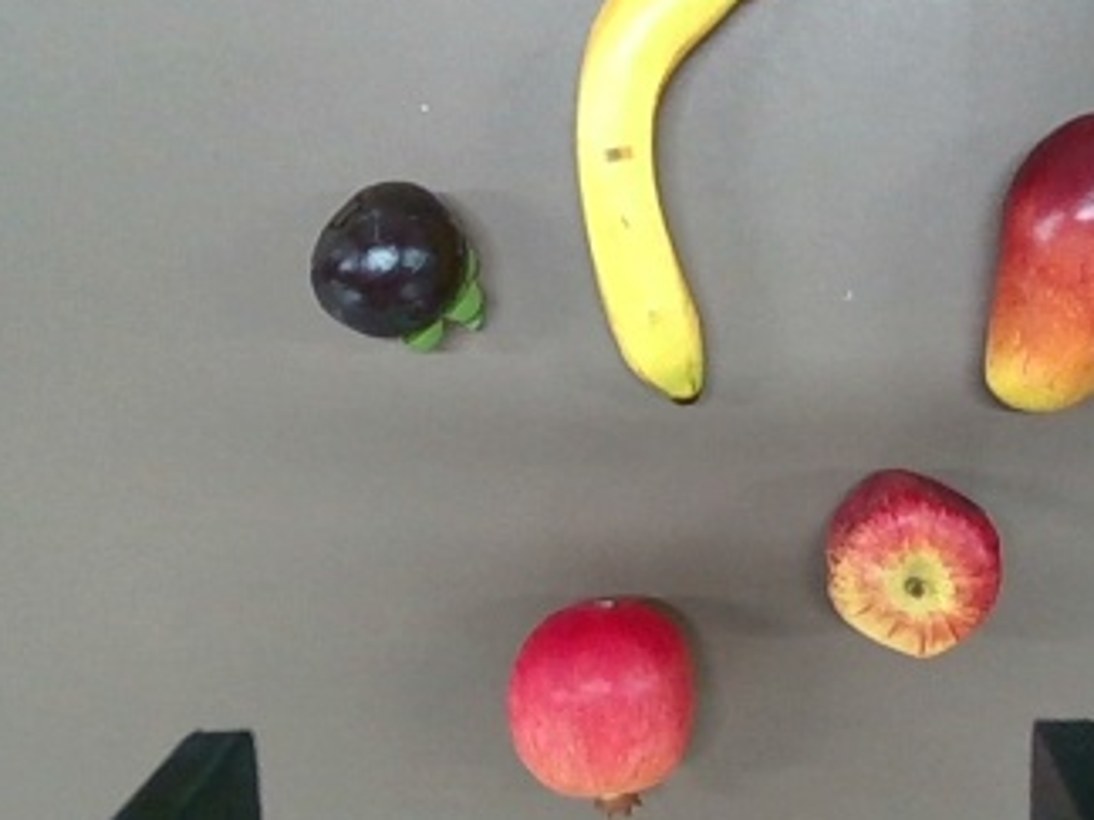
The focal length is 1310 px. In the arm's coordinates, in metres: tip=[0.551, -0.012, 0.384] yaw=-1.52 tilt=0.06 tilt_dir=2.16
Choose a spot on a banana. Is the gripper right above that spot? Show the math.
Banana: at (643, 153)
Going straight down, the gripper lands at: (757, 300)
Offset right in the picture: about -0.042 m
Offset up in the picture: about 0.064 m
Picture right, in the arm's axes = (cos(yaw), sin(yaw)) = (cos(-1.52), sin(-1.52)) = (0.051, -0.999)
Picture up, in the arm's axes = (-sin(yaw), cos(yaw)) = (0.999, 0.051)
Move = offset right * picture right + offset up * picture up = -0.042 * (0.051, -0.999) + 0.064 * (0.999, 0.051) = (0.062, 0.045) m
Target = tip + move = (0.551, -0.012) + (0.062, 0.045) = (0.613, 0.033) m
Distance to move = sqrt(0.062^2 + 0.045^2) = 0.077 m
Lined up (within 0.02 m)? 0.077 >= 0.02, so no
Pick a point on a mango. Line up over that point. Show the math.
Mango: at (1075, 261)
Going straight down, the gripper lands at: (757, 300)
Offset right in the picture: about 0.120 m
Offset up in the picture: about 0.021 m
Picture right, in the arm's axes = (cos(yaw), sin(yaw)) = (cos(-1.52), sin(-1.52)) = (0.051, -0.999)
Picture up, in the arm's axes = (-sin(yaw), cos(yaw)) = (0.999, 0.051)
Move = offset right * picture right + offset up * picture up = 0.120 * (0.051, -0.999) + 0.021 * (0.999, 0.051) = (0.027, -0.119) m
Target = tip + move = (0.551, -0.012) + (0.027, -0.119) = (0.578, -0.131) m
Distance to move = sqrt(0.027^2 + (-0.119)^2) = 0.122 m
Lined up before moving (within 0.02 m)? 0.122 >= 0.02, so no
